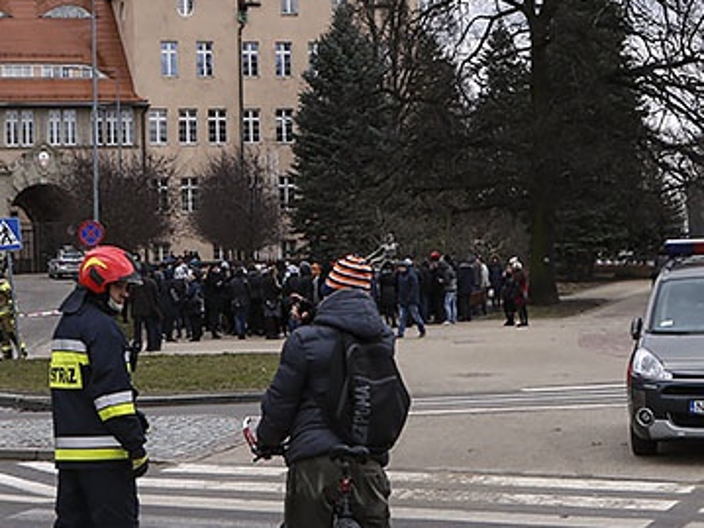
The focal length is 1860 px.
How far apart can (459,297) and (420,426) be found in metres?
25.1

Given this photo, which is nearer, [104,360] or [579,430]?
[104,360]

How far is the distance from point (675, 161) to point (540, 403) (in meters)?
26.0

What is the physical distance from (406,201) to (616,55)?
748 cm

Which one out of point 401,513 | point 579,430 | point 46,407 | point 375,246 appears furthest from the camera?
point 375,246

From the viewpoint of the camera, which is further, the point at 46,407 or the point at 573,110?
the point at 573,110

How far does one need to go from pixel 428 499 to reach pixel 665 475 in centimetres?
242

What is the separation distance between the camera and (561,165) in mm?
47761

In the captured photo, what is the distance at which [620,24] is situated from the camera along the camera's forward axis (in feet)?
155

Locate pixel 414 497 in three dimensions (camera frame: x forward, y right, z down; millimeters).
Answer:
(14924, 496, 1845)

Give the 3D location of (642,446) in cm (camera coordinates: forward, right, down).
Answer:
(1731, 267, 167)

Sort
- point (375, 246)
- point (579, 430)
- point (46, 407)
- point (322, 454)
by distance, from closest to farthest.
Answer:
1. point (322, 454)
2. point (579, 430)
3. point (46, 407)
4. point (375, 246)

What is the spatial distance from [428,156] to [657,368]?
32.2m

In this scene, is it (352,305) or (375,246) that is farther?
(375,246)

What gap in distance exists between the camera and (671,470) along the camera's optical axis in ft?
54.0

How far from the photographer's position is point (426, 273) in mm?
43351

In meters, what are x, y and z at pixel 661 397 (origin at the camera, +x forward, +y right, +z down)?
(16.77, 2.76, 1.18)

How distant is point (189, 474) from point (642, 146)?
3291 centimetres

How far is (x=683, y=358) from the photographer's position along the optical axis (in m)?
17.0

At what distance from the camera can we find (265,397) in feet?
25.5

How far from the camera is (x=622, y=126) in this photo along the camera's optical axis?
157 feet

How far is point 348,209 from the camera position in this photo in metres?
78.3

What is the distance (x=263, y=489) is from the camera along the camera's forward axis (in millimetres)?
15631
